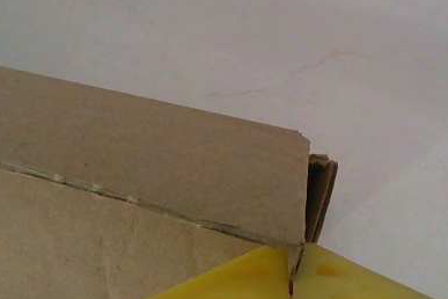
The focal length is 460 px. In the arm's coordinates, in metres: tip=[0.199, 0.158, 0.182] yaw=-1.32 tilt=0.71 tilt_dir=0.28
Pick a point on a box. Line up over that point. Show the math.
Box: pixel (73, 199)
Where the gripper would land: (299, 237)
Gap right in the picture ≈ -0.047 m
Gap up in the picture ≈ 0.014 m
Picture right, in the arm's axes = (cos(yaw), sin(yaw)) = (cos(-1.32), sin(-1.32)) = (0.248, -0.969)
Picture up, in the arm's axes = (-sin(yaw), cos(yaw)) = (0.969, 0.248)
Move = gap right * picture right + gap up * picture up = -0.047 * (0.248, -0.969) + 0.014 * (0.969, 0.248) = (0.002, 0.049) m
Target = tip + move = (0.199, 0.158) + (0.002, 0.049) = (0.201, 0.207) m
Distance to move = sqrt(0.002^2 + 0.049^2) = 0.049 m
Lined up to begin with (within 0.02 m)? 0.049 >= 0.02, so no
